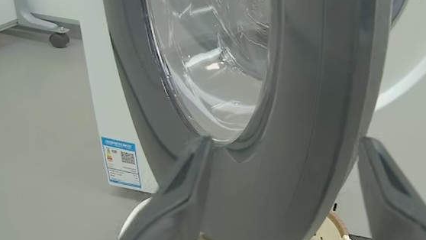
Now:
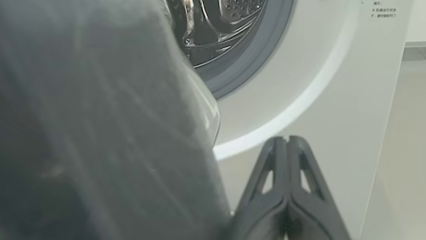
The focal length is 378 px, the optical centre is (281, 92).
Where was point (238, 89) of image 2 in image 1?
hidden
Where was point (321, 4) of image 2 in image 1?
out of view
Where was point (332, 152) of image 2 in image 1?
[409, 148]
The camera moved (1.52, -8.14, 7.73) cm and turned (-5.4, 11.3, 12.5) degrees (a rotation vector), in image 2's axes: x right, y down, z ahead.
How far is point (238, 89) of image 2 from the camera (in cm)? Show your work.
In image 1: hidden, so can't triangulate
Depth ≈ 45.1 cm
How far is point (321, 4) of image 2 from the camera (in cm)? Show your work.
In image 1: out of view, so can't triangulate
Depth ≈ 40.1 cm
